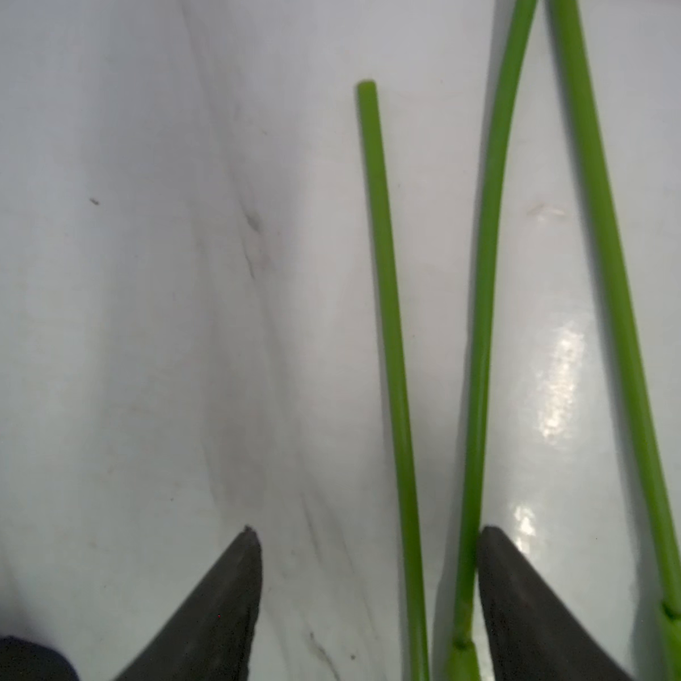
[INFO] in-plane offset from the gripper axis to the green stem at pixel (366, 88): 0.1 cm left and 9.6 cm up
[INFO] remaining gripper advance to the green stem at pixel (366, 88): 5.1 cm
